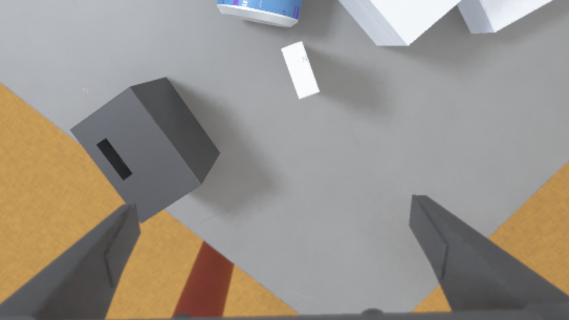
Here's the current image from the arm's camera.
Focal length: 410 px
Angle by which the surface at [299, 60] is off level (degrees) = 0°
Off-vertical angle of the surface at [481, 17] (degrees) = 1°
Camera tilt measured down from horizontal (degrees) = 74°
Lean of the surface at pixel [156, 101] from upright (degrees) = 0°
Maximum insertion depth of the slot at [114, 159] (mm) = 12 mm
